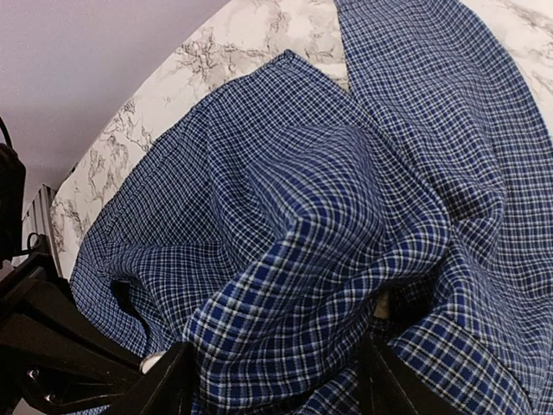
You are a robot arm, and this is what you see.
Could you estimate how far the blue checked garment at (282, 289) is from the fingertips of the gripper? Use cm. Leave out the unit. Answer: 2.6
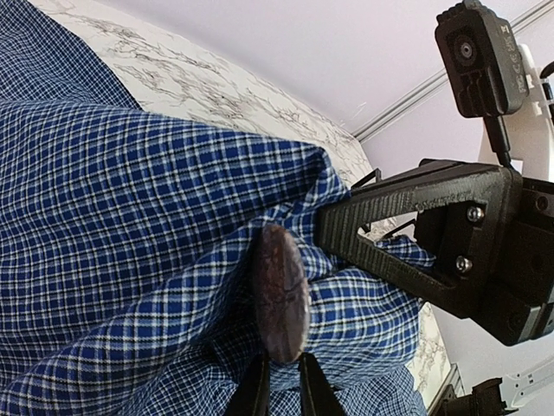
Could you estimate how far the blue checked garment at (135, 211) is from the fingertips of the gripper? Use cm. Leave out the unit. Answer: 7.9
